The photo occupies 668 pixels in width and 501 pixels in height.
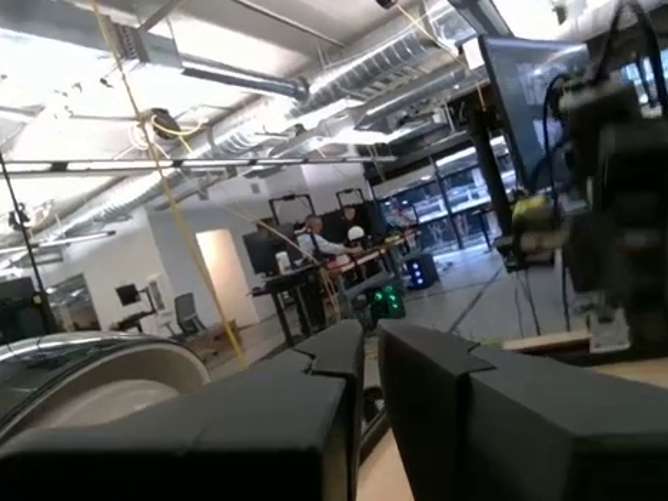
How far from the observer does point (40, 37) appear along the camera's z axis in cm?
265.5

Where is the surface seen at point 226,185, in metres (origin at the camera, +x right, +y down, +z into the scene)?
(-1.314, -0.795, 5.641)

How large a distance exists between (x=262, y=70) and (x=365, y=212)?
6.180ft

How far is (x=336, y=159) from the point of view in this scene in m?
5.59

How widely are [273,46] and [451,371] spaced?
4.66 m

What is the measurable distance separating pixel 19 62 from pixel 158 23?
968 mm

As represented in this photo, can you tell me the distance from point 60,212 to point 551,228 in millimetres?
5922

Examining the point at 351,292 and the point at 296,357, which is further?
the point at 351,292

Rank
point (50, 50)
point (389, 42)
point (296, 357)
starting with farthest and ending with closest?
point (389, 42) → point (50, 50) → point (296, 357)

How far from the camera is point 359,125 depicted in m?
5.48

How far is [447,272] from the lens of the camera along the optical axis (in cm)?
524.5

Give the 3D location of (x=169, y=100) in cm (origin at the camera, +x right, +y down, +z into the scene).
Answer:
(-156.8, -142.3, 436.8)

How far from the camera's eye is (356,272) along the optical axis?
16.976ft

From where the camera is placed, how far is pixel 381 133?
5.63m

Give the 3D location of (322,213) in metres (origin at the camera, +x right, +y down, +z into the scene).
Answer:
(-0.136, -0.421, 5.384)

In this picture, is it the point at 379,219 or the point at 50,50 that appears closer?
the point at 50,50

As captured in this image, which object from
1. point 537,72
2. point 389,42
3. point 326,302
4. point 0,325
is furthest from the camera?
point 326,302

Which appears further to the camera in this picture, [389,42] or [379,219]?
[379,219]

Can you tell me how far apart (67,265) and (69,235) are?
0.36 m

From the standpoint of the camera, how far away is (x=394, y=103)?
5.27 m

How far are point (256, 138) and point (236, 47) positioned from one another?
4.514 feet

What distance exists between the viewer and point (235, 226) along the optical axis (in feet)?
18.33

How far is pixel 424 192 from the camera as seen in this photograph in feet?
17.76
